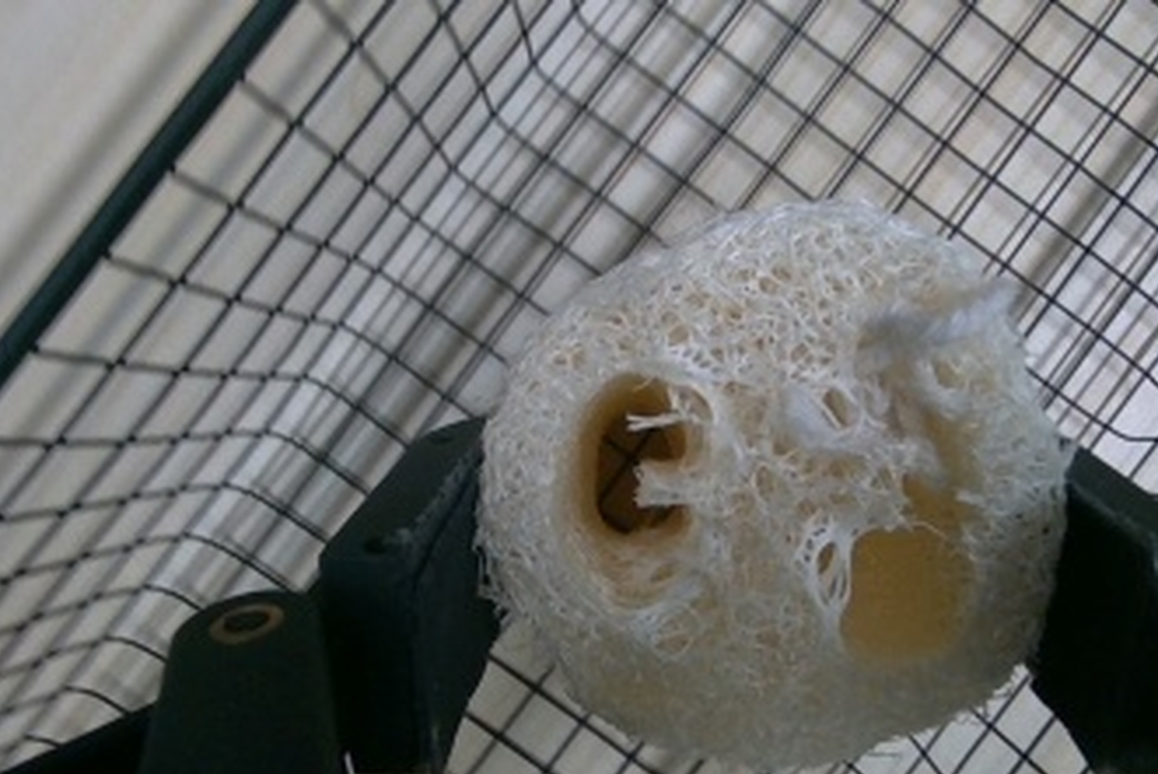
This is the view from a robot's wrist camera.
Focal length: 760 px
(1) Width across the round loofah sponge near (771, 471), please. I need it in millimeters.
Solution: Approximately 51 mm.
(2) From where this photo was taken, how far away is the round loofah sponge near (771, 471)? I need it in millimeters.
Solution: I'd estimate 65 mm.
